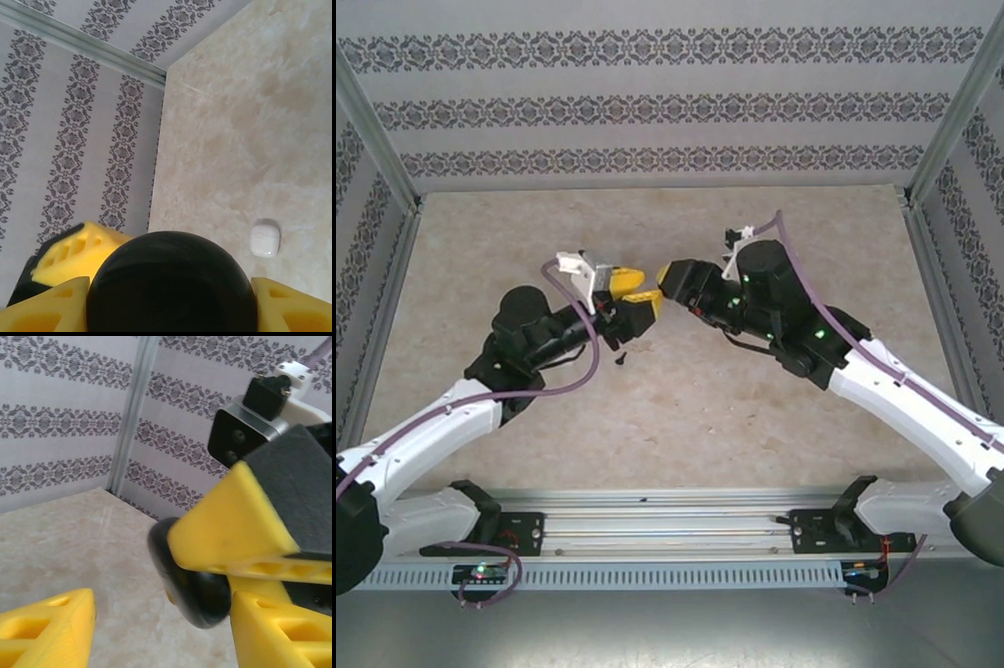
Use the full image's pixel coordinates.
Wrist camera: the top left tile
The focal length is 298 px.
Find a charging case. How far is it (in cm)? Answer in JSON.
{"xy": [265, 239], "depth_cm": 40.7}
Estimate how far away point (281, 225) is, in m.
0.41
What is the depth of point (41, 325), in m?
0.07
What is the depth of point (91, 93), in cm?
76.1
